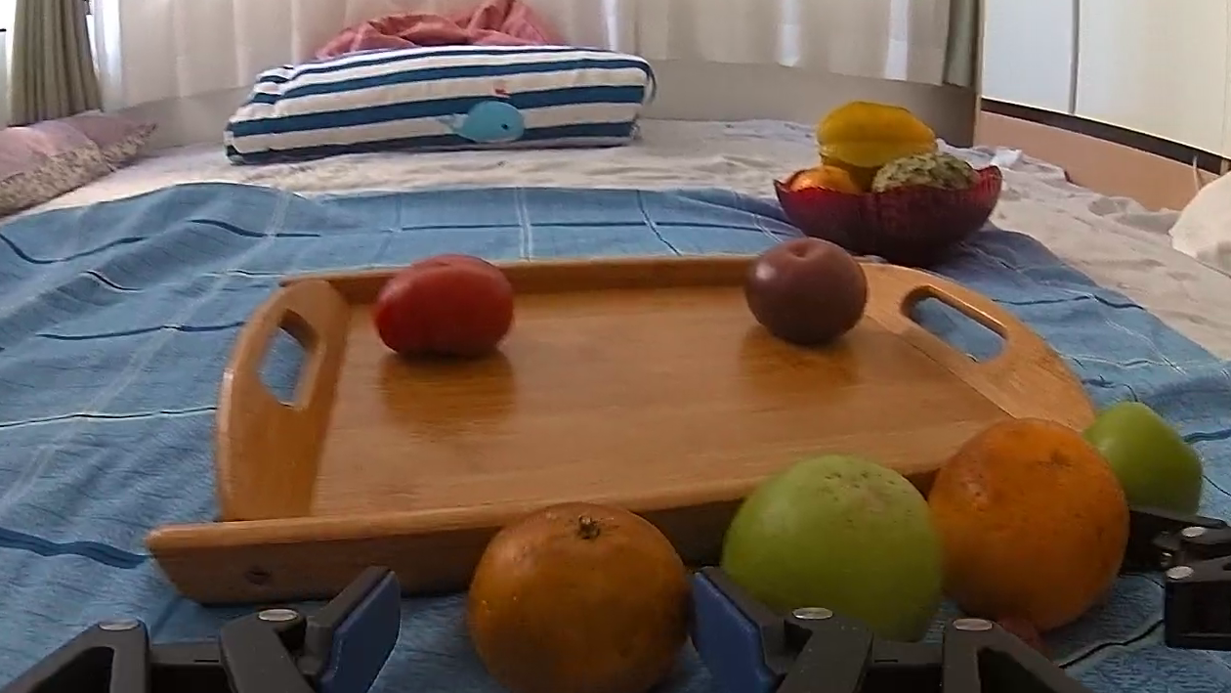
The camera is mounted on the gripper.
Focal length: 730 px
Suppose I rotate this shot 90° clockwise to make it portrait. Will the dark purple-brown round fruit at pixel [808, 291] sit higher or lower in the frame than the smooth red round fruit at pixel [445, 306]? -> lower
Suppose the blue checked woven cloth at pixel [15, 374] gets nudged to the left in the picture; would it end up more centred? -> no
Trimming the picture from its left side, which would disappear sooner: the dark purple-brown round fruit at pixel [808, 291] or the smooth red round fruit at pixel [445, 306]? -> the smooth red round fruit
